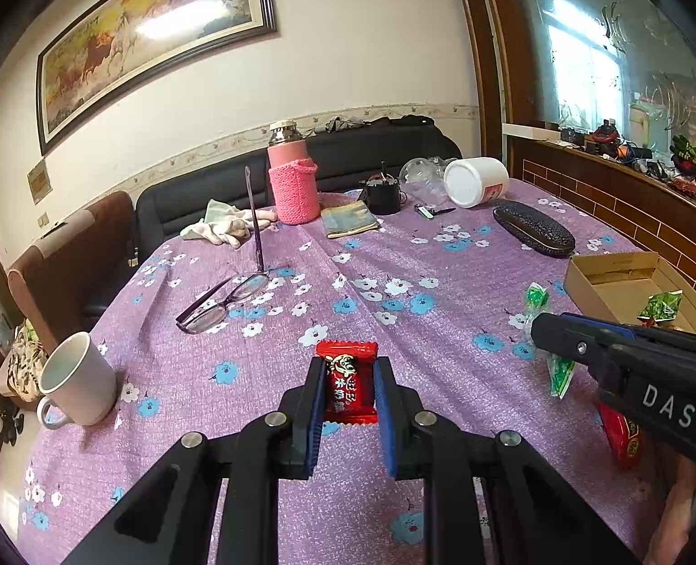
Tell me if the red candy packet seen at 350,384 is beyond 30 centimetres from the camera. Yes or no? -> No.
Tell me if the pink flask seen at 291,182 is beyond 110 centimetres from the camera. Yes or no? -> No.
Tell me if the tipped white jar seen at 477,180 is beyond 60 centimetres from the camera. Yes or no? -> No.
